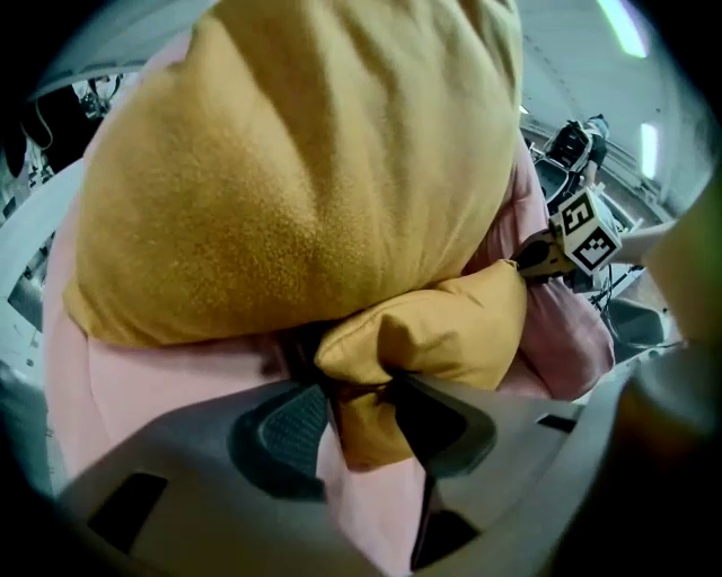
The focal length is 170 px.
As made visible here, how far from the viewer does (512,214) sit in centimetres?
26.0

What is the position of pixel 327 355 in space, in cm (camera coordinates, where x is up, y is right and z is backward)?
(-3.3, -1.7, -8.2)

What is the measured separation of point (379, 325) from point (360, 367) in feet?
0.087

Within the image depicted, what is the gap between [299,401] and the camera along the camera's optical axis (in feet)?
0.218

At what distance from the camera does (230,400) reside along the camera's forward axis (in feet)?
0.158

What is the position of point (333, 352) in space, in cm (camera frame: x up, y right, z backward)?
(-3.2, -1.4, -8.4)

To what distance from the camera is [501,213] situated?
28.0cm

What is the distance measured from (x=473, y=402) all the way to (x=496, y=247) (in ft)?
1.188

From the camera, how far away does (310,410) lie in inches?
3.01

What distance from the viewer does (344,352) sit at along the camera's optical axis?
3.40 inches

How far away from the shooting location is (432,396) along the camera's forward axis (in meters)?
0.064

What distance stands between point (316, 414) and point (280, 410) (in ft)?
0.128

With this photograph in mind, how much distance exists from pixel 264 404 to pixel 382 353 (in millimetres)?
67

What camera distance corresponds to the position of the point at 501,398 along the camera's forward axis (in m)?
0.049

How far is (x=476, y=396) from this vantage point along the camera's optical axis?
5.6 centimetres

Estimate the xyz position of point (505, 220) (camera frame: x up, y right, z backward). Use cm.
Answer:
(14.4, 29.6, -27.3)
